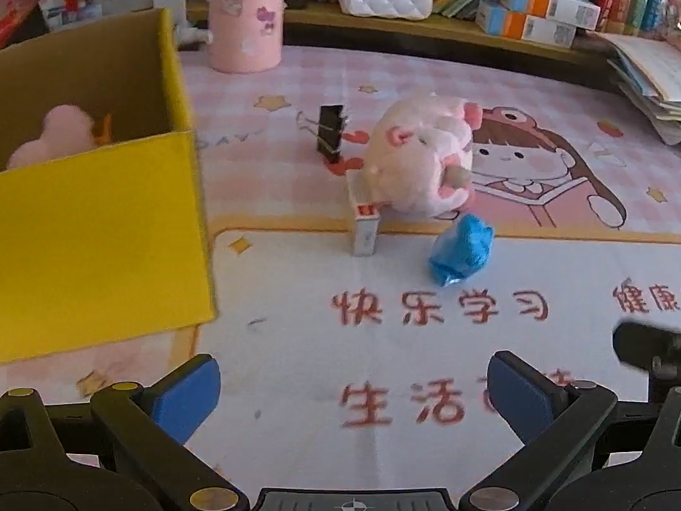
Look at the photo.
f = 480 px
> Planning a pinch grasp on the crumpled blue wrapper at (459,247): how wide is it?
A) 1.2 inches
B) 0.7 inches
A)
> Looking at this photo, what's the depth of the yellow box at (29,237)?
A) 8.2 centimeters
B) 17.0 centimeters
B)
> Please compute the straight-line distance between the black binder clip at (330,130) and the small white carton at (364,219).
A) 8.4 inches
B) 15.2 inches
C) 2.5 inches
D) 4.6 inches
D)
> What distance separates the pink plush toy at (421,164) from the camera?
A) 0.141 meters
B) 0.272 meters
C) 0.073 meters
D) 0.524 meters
B)
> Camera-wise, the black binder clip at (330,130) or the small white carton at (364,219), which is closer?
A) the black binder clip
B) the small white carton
B)
